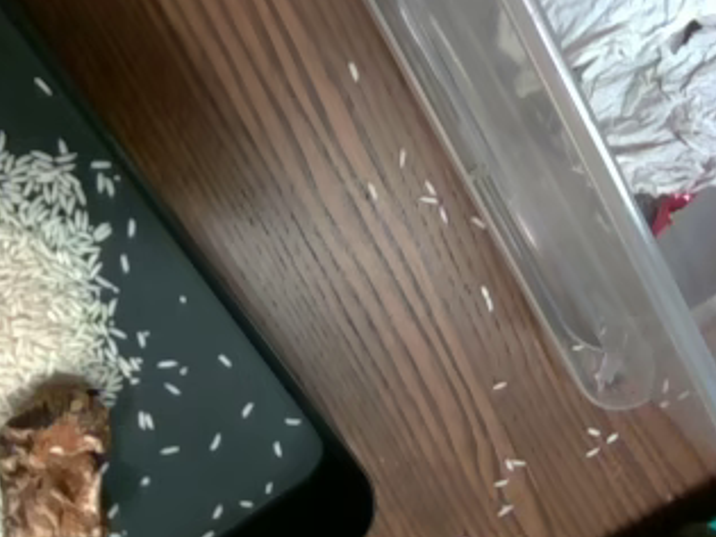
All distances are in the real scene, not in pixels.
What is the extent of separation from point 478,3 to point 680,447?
0.21m

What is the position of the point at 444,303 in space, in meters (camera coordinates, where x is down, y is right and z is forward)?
(0.013, 0.032, 0.283)

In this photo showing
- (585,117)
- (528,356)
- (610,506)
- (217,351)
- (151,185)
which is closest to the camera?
(585,117)

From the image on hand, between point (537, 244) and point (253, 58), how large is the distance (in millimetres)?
123

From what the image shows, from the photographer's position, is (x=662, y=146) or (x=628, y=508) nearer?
(x=662, y=146)

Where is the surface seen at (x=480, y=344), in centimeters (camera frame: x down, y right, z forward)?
(3.0, 4.7, 29.1)

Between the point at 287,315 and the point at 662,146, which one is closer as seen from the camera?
the point at 662,146

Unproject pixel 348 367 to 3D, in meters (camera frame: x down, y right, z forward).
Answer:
(0.038, -0.004, 0.280)

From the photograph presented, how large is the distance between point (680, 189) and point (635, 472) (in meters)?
0.14

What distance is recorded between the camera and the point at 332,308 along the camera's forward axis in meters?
0.27

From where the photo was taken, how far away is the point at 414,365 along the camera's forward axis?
0.941 ft

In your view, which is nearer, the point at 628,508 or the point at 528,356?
the point at 528,356

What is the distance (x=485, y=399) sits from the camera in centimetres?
29.9

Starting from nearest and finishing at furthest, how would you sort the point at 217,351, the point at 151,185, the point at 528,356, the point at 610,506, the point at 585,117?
the point at 585,117 < the point at 151,185 < the point at 217,351 < the point at 528,356 < the point at 610,506

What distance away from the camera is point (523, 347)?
297mm

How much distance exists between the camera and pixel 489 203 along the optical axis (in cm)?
27.2

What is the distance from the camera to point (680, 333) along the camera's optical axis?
184mm

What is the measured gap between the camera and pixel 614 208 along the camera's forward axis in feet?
0.56

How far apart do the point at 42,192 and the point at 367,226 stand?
11.1 cm

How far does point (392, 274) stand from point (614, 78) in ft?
0.32

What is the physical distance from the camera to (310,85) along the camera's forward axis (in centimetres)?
24.9

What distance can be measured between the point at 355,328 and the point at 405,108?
0.08 meters

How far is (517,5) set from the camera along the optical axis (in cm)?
15.4
